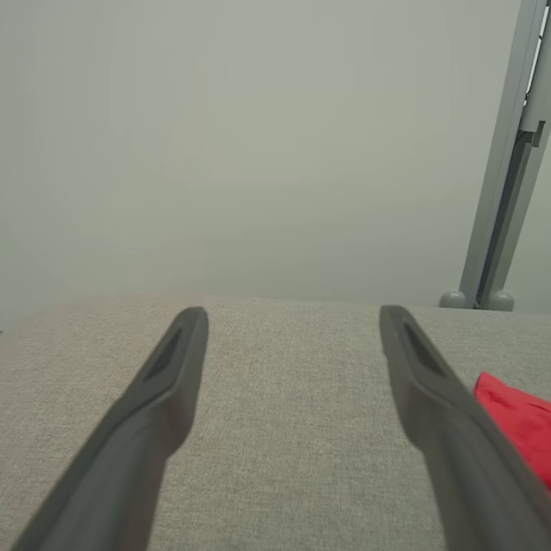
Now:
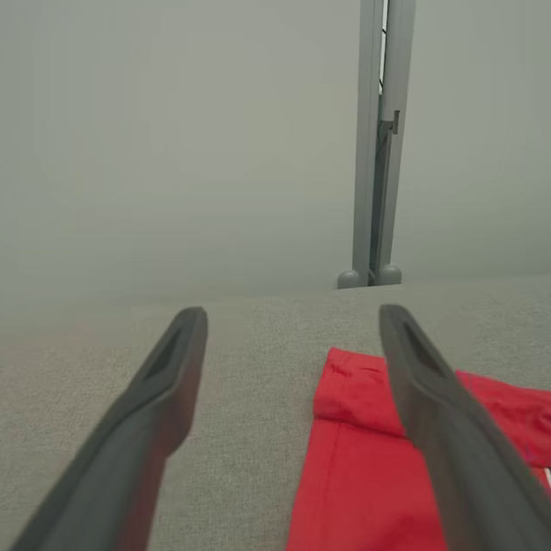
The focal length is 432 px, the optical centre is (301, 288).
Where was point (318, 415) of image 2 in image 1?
hidden
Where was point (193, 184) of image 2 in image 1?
[305, 177]
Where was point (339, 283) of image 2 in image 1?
[441, 303]
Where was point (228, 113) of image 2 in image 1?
[355, 106]
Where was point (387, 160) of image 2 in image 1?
[520, 175]
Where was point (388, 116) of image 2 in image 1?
[530, 126]
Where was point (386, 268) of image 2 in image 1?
[498, 294]
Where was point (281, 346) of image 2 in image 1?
hidden
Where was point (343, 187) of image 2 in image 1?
[466, 198]
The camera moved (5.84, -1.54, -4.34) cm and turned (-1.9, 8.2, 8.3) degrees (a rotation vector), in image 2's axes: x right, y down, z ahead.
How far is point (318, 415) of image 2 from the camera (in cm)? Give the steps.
Match in image 1: hidden, so can't triangulate
Estimated depth: about 29.0 cm
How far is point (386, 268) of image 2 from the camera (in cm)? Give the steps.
Match in image 1: (498, 294)
Lens distortion: small
Corrected for the turn = (498, 294) rotated by (1.9, -8.2, -8.3) degrees = (426, 257)
Disparity in x = 426 - 386 = 40 px
Pixels from centre = 426 - 301 = 125 px
Depth = (focal length * move right - pixels from centre * move ahead) / disparity = (432 * 5.84 - 125 * (-4.34)) / 40 = (2522.88 - (-542.5)) / 40 = 3065.38 / 40 = 76.6 cm
